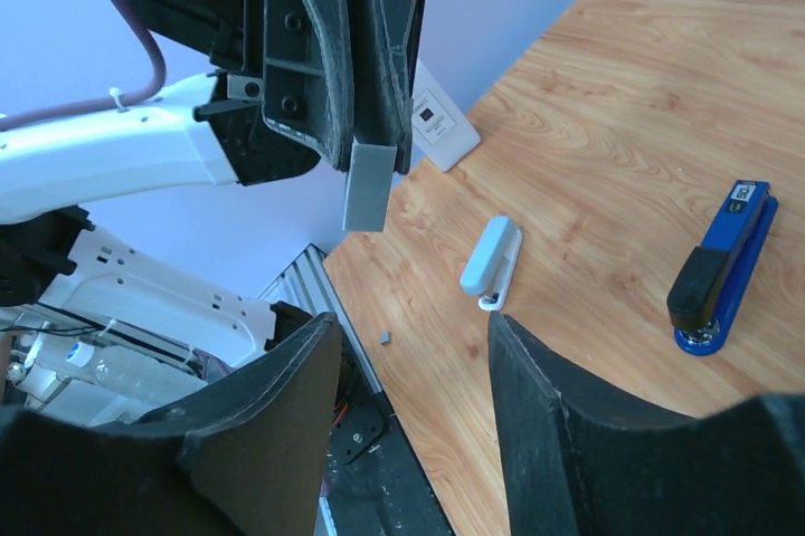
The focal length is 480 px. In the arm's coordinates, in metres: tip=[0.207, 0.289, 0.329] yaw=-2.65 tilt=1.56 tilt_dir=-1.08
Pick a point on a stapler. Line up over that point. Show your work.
Stapler: pixel (709, 287)
Spot straight below the gripper: (658, 512)
Offset right in the image ≈ 0.090 m
Offset up in the image ≈ 0.129 m
Image right, in the arm's axes = (cos(yaw), sin(yaw)) = (cos(-2.65), sin(-2.65)) = (-0.882, -0.472)
Image up, in the arm's axes = (-sin(yaw), cos(yaw)) = (0.472, -0.882)
Move = offset right · image right + offset up · image up = 0.090 · (-0.882, -0.472) + 0.129 · (0.472, -0.882) = (-0.018, -0.156) m
Target = tip + move = (0.207, 0.289) + (-0.018, -0.156) = (0.189, 0.133) m
Distance to move = √((-0.018)² + (-0.156)²) = 0.157 m
Lined up to begin with (within 0.02 m)? 0.157 ≥ 0.02, so no
